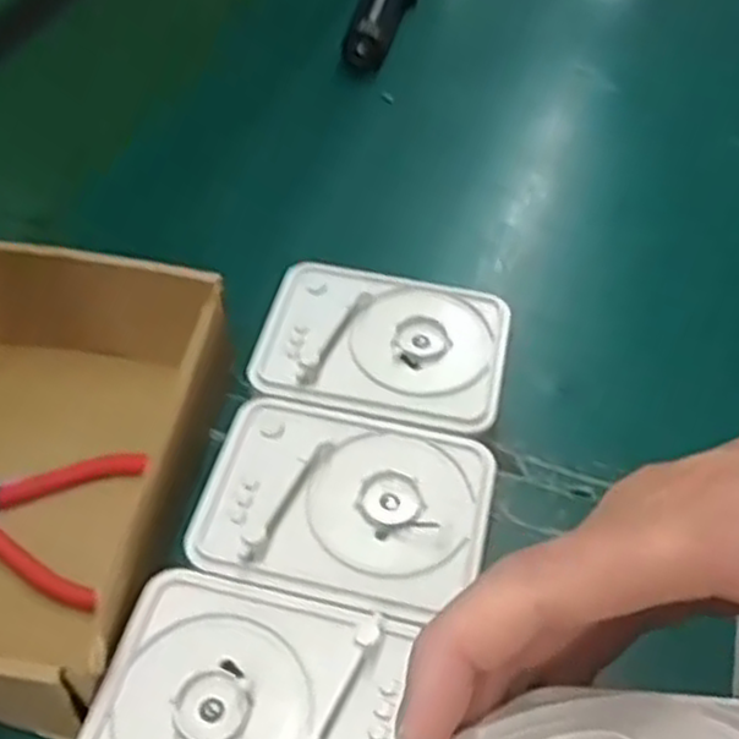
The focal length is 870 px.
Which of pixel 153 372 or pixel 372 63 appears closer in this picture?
pixel 153 372

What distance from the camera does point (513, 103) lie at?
26.05 inches

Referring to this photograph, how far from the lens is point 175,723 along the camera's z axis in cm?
32.8

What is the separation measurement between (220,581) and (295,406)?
96 millimetres

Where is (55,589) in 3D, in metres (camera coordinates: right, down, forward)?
(-0.143, 0.100, 0.397)

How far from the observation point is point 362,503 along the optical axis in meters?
0.390

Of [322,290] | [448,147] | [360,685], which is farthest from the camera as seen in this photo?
[448,147]

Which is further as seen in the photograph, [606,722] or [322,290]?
[322,290]

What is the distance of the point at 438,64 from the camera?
0.719 metres

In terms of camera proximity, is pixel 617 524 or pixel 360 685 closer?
pixel 617 524

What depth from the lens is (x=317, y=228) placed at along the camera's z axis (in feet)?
2.152

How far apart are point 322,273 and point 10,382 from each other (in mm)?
182

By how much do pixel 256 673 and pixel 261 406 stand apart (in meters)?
0.130

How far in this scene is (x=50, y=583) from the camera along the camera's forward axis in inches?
15.74

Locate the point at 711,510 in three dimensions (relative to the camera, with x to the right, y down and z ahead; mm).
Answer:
(77, 32, 198)

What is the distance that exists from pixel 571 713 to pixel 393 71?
1.916 feet

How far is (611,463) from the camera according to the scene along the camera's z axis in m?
0.461

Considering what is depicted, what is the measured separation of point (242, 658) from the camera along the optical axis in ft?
1.132

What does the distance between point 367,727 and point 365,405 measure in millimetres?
151

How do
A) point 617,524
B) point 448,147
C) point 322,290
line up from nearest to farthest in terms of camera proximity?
point 617,524
point 322,290
point 448,147

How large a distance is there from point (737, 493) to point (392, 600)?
191 mm

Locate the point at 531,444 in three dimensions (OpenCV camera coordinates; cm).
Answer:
(8.6, 4.0, 46.7)

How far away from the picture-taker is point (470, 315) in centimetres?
46.8
